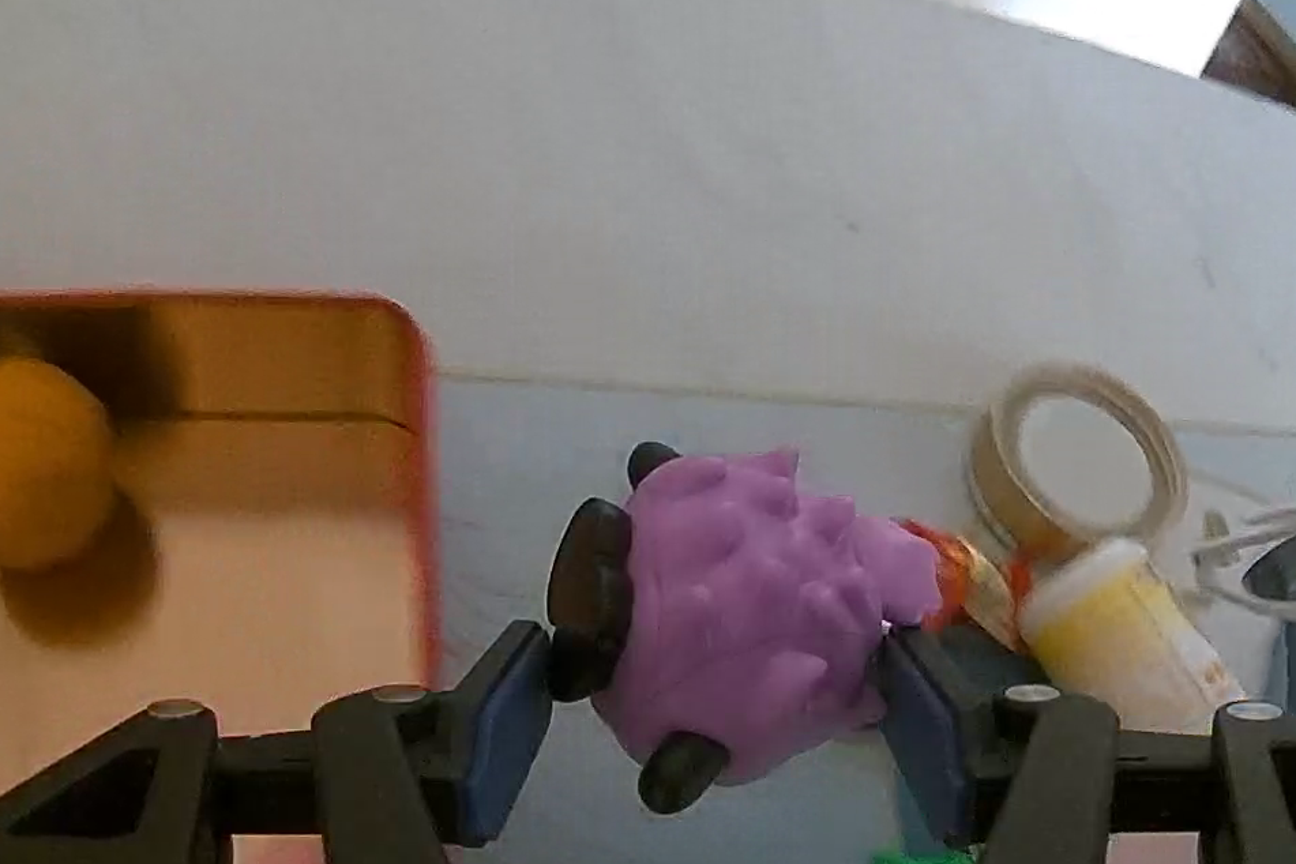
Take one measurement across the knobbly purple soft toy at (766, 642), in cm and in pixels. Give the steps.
Real size ~ 4.6 cm
Opposite edges: (751, 456), (776, 766)
Size in pixels = sqrt((776 - 751)**2 + (766 - 456)**2) = 311 px
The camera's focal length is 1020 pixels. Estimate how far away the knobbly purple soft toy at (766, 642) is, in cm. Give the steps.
Distance = focal length * real size / size in pixels = 1020 * 4.6 / 311 = 15.1 cm
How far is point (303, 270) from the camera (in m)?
0.326
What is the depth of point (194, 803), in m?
0.074
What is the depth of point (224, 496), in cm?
26.4
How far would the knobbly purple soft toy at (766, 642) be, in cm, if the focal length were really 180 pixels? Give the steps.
Distance = focal length * real size / size in pixels = 180 * 4.6 / 311 = 2.7 cm
